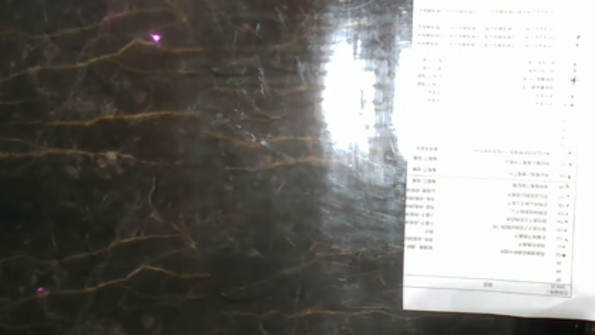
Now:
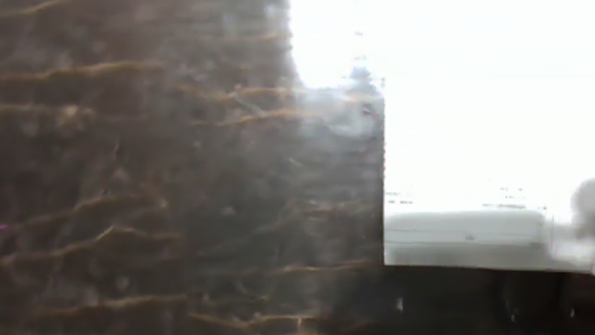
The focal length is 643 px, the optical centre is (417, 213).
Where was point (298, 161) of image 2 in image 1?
[322, 206]
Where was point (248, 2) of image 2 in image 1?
[281, 58]
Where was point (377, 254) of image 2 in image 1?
[397, 299]
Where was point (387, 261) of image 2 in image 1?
[406, 306]
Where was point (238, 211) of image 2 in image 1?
[262, 254]
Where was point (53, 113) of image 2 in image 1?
[95, 157]
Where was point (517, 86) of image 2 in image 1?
[535, 136]
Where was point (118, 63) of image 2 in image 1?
[160, 112]
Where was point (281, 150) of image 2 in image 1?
[306, 195]
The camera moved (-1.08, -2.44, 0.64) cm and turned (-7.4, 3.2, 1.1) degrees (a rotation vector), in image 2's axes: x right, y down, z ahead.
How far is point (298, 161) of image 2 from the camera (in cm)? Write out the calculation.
Match in image 1: (322, 206)
Lens distortion: small
Without the rotation = (322, 206) rotated by (7.4, -3.2, -1.1) degrees = (283, 124)
Parallax in y = 124 - 161 = -37 px
Pixels from centre = 124 - 213 = -89 px
Depth = (focal length * move down - pixels from centre * move ahead) / parallax = (643 * (-2.44) - (-89) * 0.64) / (-37) = (-1568.92 - (-56.96)) / (-37) = -1511.96 / (-37) = 40.9 cm
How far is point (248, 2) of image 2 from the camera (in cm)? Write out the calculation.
Match in image 1: (281, 58)
Lens distortion: small
Without the rotation = (281, 58) rotated by (7.4, -3.2, -1.1) degrees = (233, -33)
Parallax in y = -33 - 2 = -35 px
Pixels from centre = -33 - 213 = -246 px
Depth = (focal length * move down - pixels from centre * move ahead) / parallax = (643 * (-2.44) - (-246) * 0.64) / (-35) = (-1568.92 - (-157.44)) / (-35) = -1411.48 / (-35) = 40.3 cm
